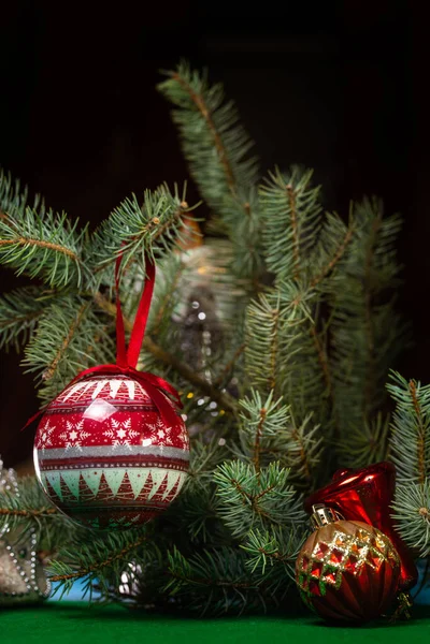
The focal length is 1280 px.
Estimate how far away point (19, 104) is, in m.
0.93
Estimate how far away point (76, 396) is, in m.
0.66
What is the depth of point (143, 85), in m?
1.02
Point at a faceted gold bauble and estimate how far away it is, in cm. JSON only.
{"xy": [347, 571], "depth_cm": 64.1}
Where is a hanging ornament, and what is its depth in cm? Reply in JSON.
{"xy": [114, 438], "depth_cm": 64.4}
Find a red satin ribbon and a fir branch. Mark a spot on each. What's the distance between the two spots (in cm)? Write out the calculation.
Red satin ribbon: at (133, 352), depth: about 69.6 cm
Fir branch: at (363, 322), depth: about 85.7 cm
Offset in the image plane: about 14.4 cm
Depth offset = 85.7 - 69.6 = 16.1 cm
Total distance = sqrt(offset in the image plane^2 + depth offset^2) = sqrt(14.4^2 + 16.1^2) = 21.6 cm
